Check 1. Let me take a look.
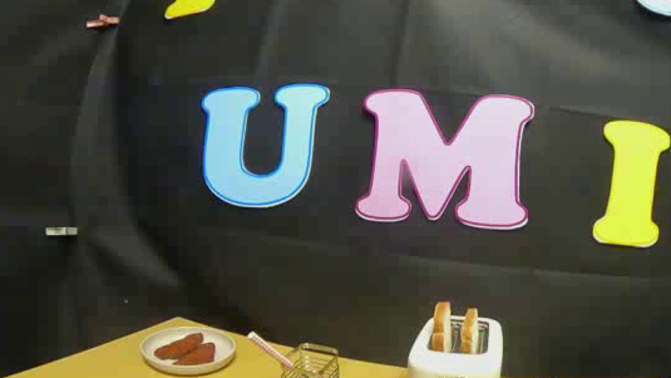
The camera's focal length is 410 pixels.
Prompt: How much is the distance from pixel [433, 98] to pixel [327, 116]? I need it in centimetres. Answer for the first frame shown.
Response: Around 23.0 cm.

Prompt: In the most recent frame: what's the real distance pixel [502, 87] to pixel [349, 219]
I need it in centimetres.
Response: Around 44.8 cm.

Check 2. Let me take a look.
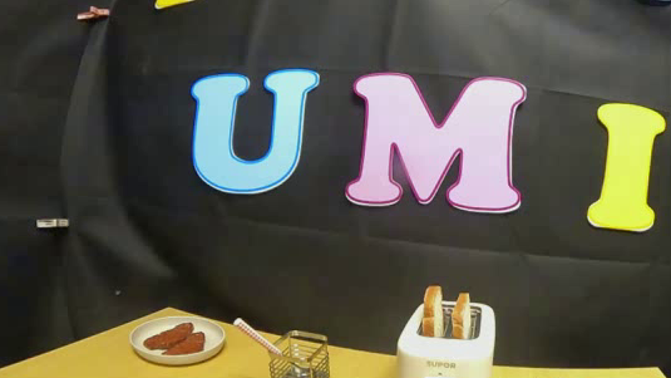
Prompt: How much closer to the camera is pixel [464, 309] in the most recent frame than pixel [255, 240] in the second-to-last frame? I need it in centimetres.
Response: 41.2 cm.

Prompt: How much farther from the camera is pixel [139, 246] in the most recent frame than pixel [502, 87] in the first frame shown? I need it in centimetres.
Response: 29.8 cm.

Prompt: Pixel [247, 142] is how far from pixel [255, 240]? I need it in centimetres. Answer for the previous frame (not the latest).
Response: Around 25.6 cm.

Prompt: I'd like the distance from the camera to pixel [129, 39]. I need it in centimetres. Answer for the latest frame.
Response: Around 110.1 cm.

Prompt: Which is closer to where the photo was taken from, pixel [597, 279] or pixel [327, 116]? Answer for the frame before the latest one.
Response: Pixel [597, 279].

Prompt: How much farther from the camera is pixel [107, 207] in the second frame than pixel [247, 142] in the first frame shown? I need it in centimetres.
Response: 15.5 cm.

